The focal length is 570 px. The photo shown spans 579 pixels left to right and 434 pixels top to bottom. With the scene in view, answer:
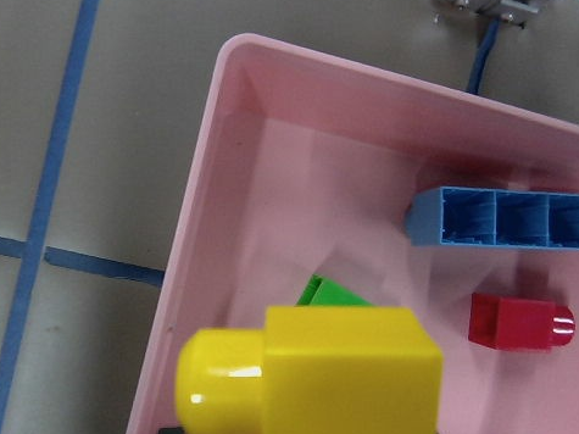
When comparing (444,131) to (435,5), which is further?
(435,5)

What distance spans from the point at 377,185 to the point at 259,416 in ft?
0.84

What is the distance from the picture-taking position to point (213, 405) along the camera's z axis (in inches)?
4.94

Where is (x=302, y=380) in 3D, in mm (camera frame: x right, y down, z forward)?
(3, 34, 118)

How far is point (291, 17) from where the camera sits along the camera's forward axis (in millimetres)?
361

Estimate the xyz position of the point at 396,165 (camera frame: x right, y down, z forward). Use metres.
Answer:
(0.068, -0.033, 0.368)

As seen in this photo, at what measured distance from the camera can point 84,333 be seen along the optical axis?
0.33m

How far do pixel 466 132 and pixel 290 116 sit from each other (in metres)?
0.10

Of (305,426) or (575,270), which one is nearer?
(305,426)

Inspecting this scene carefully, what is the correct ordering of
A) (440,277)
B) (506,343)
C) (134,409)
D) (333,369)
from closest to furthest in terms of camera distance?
(333,369) < (134,409) < (506,343) < (440,277)

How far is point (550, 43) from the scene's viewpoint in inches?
15.41

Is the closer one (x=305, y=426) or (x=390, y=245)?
(x=305, y=426)

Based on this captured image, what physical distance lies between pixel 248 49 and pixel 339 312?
0.521ft

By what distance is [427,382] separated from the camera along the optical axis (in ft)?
0.39

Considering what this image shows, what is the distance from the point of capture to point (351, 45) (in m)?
0.37

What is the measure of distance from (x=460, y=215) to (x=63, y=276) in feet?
0.79

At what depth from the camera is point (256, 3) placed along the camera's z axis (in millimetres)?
357

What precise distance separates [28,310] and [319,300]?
17.4cm

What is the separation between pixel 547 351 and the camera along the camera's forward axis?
1.147ft

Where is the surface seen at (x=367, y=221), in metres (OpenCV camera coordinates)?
(0.049, 0.003, 0.363)

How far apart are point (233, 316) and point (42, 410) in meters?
0.13

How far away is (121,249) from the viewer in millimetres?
338

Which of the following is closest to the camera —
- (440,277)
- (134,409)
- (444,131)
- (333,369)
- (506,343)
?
(333,369)
